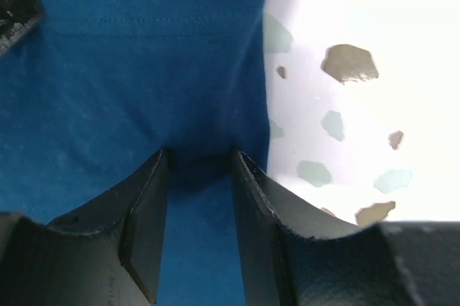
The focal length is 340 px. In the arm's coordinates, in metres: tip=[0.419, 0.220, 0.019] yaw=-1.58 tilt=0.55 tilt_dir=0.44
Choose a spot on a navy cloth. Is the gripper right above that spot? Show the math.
Navy cloth: pixel (141, 62)
Spot straight below the gripper: (199, 158)
Error right in the picture: about -0.020 m
Error up in the picture: about 0.044 m
Picture right, in the arm's axes = (cos(yaw), sin(yaw)) = (cos(-1.58), sin(-1.58)) = (-0.009, -1.000)
Picture up, in the arm's axes = (-sin(yaw), cos(yaw)) = (1.000, -0.009)
Move = error right * picture right + error up * picture up = -0.020 * (-0.009, -1.000) + 0.044 * (1.000, -0.009) = (0.044, 0.020) m
New position = tip + move = (0.419, 0.220) + (0.044, 0.020) = (0.463, 0.240) m
Length of the move = sqrt(0.044^2 + 0.020^2) = 0.048 m
Lined up (within 0.02 m)? 0.048 >= 0.02, so no
